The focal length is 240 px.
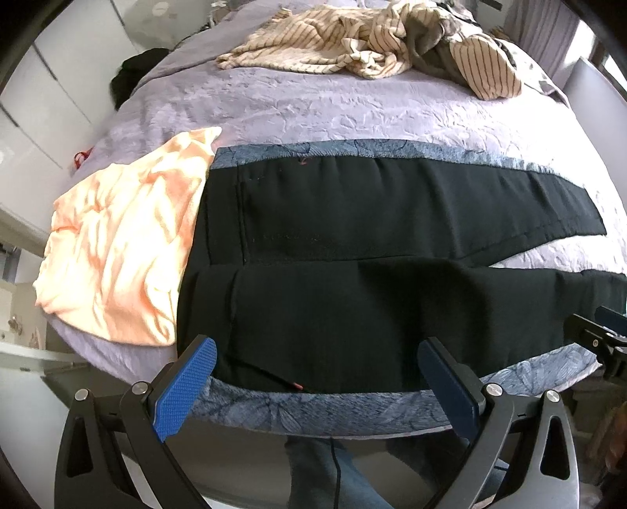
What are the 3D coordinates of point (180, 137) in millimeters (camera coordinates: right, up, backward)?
(-250, 241, -352)

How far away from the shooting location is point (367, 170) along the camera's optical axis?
28.7cm

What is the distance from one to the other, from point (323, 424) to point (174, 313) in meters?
0.193

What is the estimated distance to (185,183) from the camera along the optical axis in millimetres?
292

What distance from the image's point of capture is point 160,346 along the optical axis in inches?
9.25

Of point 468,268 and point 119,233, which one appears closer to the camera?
point 468,268

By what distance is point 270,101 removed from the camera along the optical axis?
1.179 feet

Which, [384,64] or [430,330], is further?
[384,64]

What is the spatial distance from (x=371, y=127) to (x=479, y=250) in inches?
9.64

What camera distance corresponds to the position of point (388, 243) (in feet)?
0.836

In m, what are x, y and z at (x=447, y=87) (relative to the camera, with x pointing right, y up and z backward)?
(0.296, 0.401, -0.367)

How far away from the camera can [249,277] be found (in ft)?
0.786

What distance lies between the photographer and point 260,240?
0.856ft

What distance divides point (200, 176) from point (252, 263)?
6.22 inches

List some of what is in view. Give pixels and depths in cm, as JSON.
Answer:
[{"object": "bed", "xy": [314, 106], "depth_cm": 34.6}]

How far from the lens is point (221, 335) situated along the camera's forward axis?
0.221 metres

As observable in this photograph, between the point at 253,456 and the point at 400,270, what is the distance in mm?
912

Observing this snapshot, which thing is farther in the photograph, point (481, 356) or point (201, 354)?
point (481, 356)
